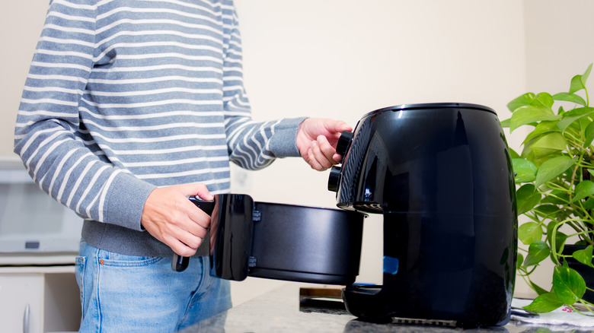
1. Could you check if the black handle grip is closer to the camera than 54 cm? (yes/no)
no
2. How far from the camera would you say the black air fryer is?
Roughly 72.4 cm.
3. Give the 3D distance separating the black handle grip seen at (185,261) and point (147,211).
They're about 9.7 cm apart.
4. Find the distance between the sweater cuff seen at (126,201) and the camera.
Roughly 89.6 cm.
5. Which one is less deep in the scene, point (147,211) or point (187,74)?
Point (147,211) is nearer.
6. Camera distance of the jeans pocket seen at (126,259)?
I'd say 101.3 cm.
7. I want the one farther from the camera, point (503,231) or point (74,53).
Point (74,53), I'd say.
